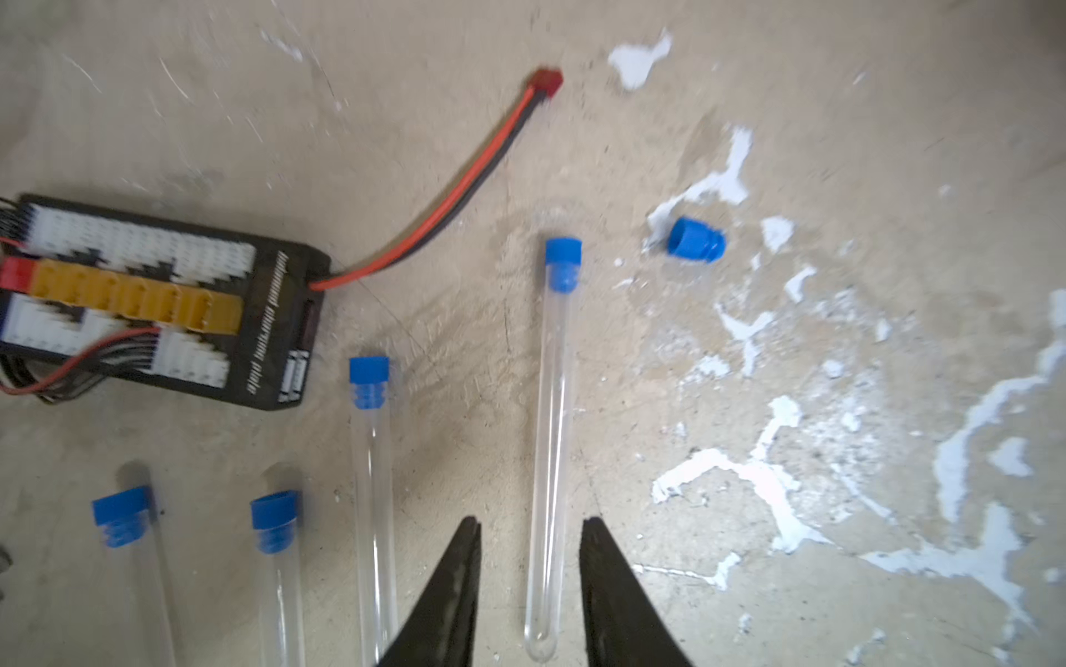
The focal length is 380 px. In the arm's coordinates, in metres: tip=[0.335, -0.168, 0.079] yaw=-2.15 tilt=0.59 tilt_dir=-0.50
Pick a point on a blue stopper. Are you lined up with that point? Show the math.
Blue stopper: pixel (697, 242)
Where the gripper would land: (540, 473)
Offset right in the picture: about 0.067 m
Offset up in the picture: about 0.090 m
Picture right, in the arm's axes = (cos(yaw), sin(yaw)) = (cos(-2.15), sin(-2.15)) = (-0.547, -0.837)
Picture up, in the arm's axes = (-sin(yaw), cos(yaw)) = (0.837, -0.547)
Move = offset right * picture right + offset up * picture up = 0.067 * (-0.547, -0.837) + 0.090 * (0.837, -0.547) = (0.039, -0.105) m
Goal = tip + move = (0.335, -0.168) + (0.039, -0.105) = (0.374, -0.273) m
Distance to move = sqrt(0.039^2 + (-0.105)^2) = 0.112 m
Lined up (within 0.02 m)? 0.112 >= 0.02, so no
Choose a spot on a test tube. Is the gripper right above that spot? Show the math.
Test tube: pixel (564, 248)
Where the gripper would land: (540, 473)
Offset right in the picture: about 0.012 m
Offset up in the picture: about 0.088 m
Picture right, in the arm's axes = (cos(yaw), sin(yaw)) = (cos(-2.15), sin(-2.15)) = (-0.547, -0.837)
Picture up, in the arm's axes = (-sin(yaw), cos(yaw)) = (0.837, -0.547)
Move = offset right * picture right + offset up * picture up = 0.012 * (-0.547, -0.837) + 0.088 * (0.837, -0.547) = (0.067, -0.058) m
Goal = tip + move = (0.335, -0.168) + (0.067, -0.058) = (0.402, -0.226) m
Distance to move = sqrt(0.067^2 + (-0.058)^2) = 0.089 m
Lined up (within 0.02 m)? 0.089 >= 0.02, so no
